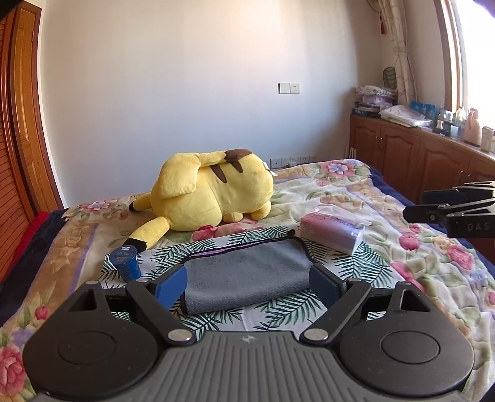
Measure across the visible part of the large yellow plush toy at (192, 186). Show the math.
Physical span ~ 22.2 cm
Endpoints: (183, 153), (203, 226)
Apparent span = sqrt((203 - 183)**2 + (226 - 153)**2) = 76 px
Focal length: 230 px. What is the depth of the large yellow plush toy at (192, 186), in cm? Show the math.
Depth = focal length * physical span / apparent span = 230 * 22.2 / 76 = 67.2 cm
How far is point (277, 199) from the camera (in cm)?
83.0
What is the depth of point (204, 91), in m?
1.41
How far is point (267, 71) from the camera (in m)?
1.43
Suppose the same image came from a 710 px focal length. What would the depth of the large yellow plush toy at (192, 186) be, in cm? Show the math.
Depth = focal length * physical span / apparent span = 710 * 22.2 / 76 = 207.4 cm
